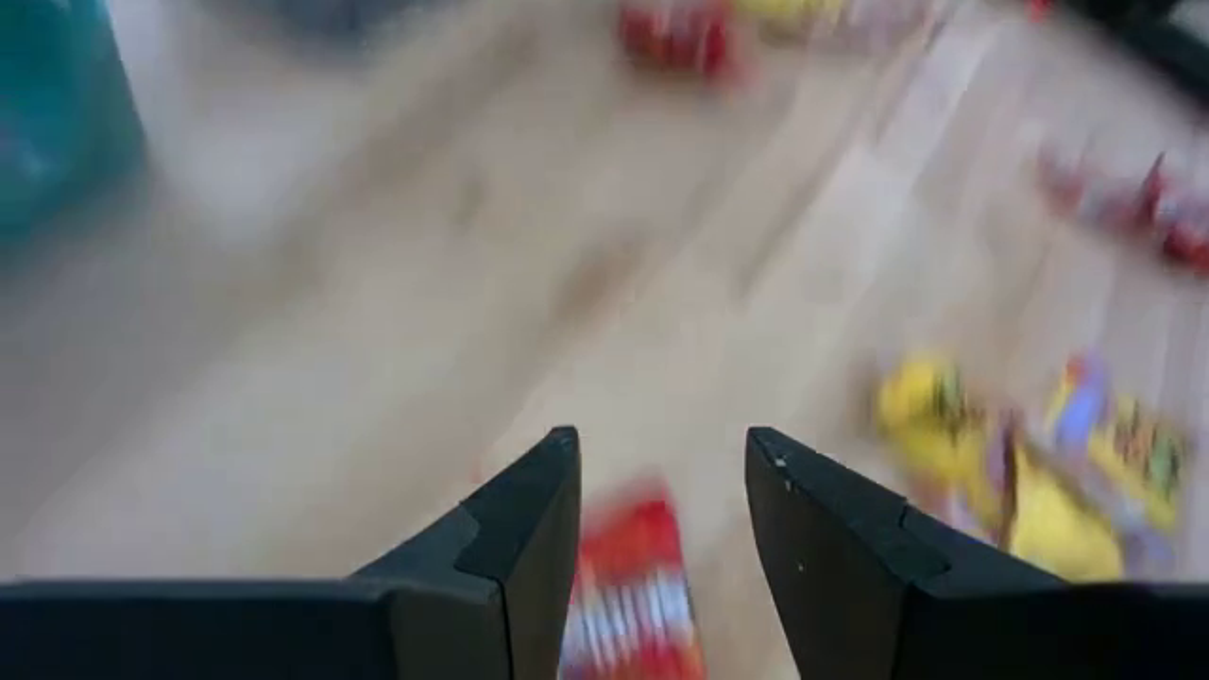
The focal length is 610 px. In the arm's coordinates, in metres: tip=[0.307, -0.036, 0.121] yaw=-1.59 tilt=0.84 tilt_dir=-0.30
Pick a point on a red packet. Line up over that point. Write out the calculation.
Red packet: pixel (633, 590)
Spot straight below the gripper: (530, 547)
Error right in the image ≈ 0.033 m
Error up in the image ≈ -0.014 m
Image right, in the arm's axes = (cos(yaw), sin(yaw)) = (cos(-1.59), sin(-1.59)) = (-0.019, -1.000)
Image up, in the arm's axes = (-sin(yaw), cos(yaw)) = (1.000, -0.019)
Move = error right × image right + error up × image up = 0.033 × (-0.019, -1.000) + (-0.014) × (1.000, -0.019) = (-0.015, -0.033) m
Target = tip + move = (0.307, -0.036) + (-0.015, -0.033) = (0.292, -0.069) m
Distance to move = √((-0.015)² + (-0.033)²) = 0.036 m
Lined up to begin with (within 0.02 m)? 0.036 ≥ 0.02, so no
